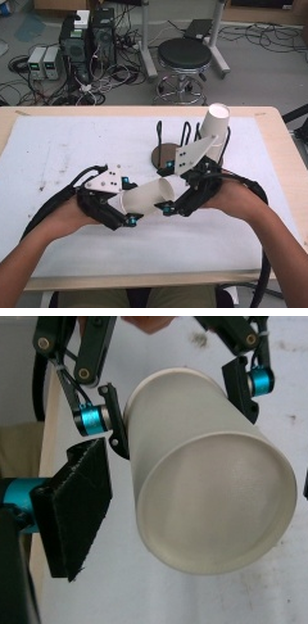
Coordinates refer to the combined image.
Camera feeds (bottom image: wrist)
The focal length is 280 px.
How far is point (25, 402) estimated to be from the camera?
108.0 cm

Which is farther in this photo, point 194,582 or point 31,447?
point 31,447

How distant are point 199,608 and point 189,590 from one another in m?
0.016

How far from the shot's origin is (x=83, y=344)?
14.1cm

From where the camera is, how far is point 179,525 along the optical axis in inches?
3.44

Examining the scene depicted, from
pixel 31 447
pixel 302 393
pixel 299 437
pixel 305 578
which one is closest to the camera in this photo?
pixel 305 578

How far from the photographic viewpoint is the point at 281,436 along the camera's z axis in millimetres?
291

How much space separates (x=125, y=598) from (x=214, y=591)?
7.2 centimetres

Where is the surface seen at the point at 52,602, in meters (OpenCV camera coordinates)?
(-0.078, 0.102, 0.224)

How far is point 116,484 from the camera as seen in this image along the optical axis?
26.7cm

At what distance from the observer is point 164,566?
234mm

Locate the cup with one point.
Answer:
(203,483)

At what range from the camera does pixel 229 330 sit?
142mm

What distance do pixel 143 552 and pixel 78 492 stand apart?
0.168 meters

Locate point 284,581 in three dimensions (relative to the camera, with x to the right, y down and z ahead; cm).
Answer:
(11.1, 9.5, 22.7)

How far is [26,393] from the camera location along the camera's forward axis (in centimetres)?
110.0

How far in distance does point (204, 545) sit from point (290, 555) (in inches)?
7.38

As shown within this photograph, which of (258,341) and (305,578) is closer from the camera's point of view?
(258,341)
